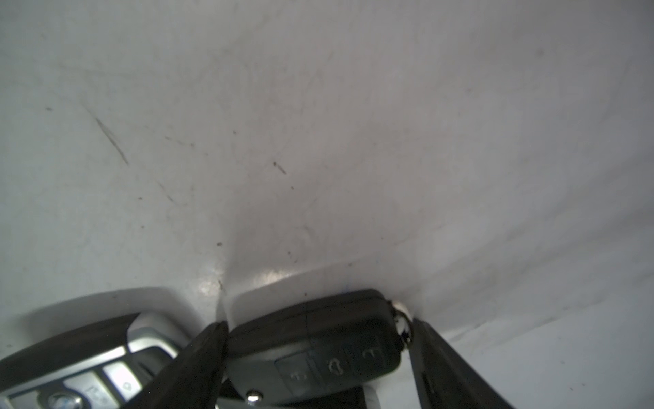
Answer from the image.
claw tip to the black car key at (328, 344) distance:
2.1 cm
